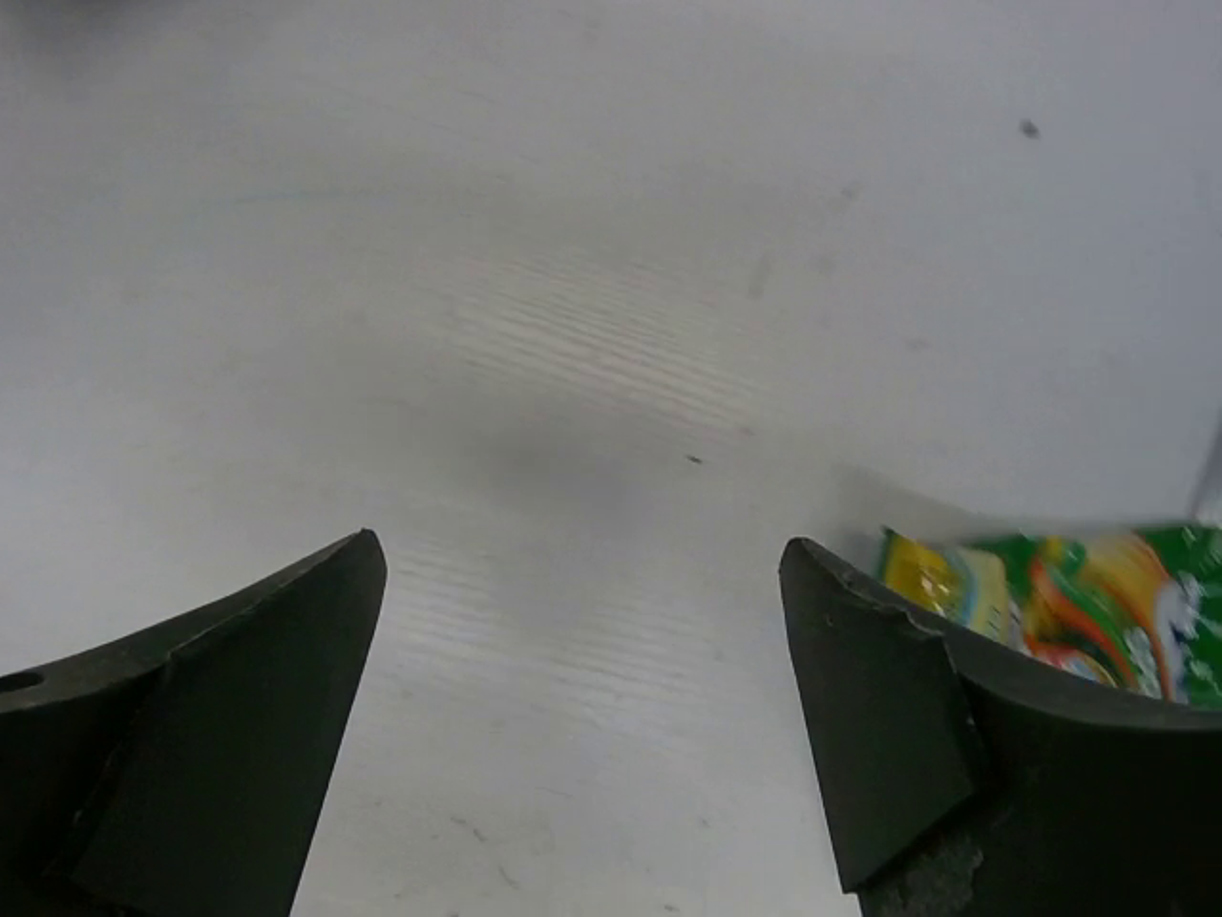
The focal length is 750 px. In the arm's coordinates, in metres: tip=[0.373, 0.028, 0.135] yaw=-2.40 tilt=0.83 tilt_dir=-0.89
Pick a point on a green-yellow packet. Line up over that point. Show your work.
Green-yellow packet: at (1068, 602)
Spot straight below the gripper: (571, 495)
Error right in the picture ≈ 0.182 m
Error up in the picture ≈ -0.038 m
Picture right, in the arm's axes = (cos(yaw), sin(yaw)) = (cos(-2.40), sin(-2.40)) = (-0.737, -0.675)
Picture up, in the arm's axes = (-sin(yaw), cos(yaw)) = (0.675, -0.737)
Move = error right × picture right + error up × picture up = 0.182 × (-0.737, -0.675) + (-0.038) × (0.675, -0.737) = (-0.160, -0.095) m
New position = tip + move = (0.373, 0.028) + (-0.160, -0.095) = (0.213, -0.067) m
Distance to move = √((-0.160)² + (-0.095)²) = 0.186 m
Lined up to begin with (within 0.02 m)? 0.186 ≥ 0.02, so no
